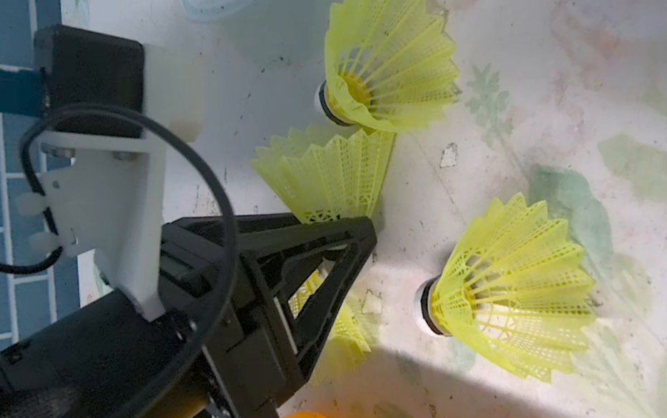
pixel (622, 63) depth (from camera) - 165 mm
pixel (561, 171) z-depth - 185 mm
range pixel (561, 171) to pixel (605, 55) - 45 mm
pixel (318, 48) range from camera - 298 mm
d(pixel (622, 63), pixel (318, 48)) - 181 mm
distance from camera to pixel (605, 55) - 169 mm
